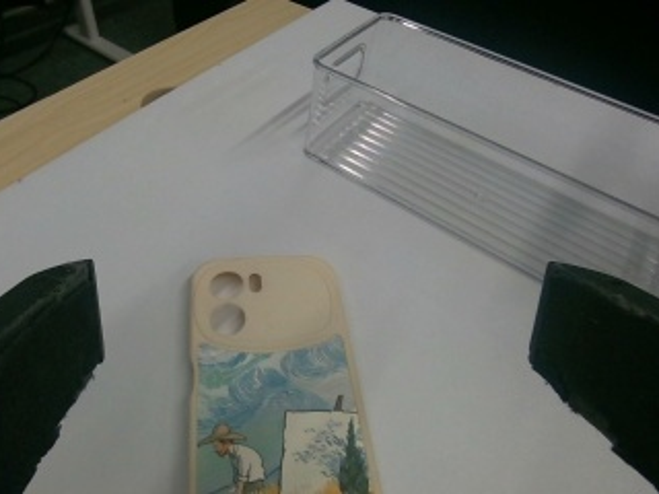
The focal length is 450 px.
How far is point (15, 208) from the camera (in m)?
0.284
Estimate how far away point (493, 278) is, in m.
0.276
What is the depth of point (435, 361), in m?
0.241
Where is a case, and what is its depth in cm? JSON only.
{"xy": [276, 379], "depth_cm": 21.9}
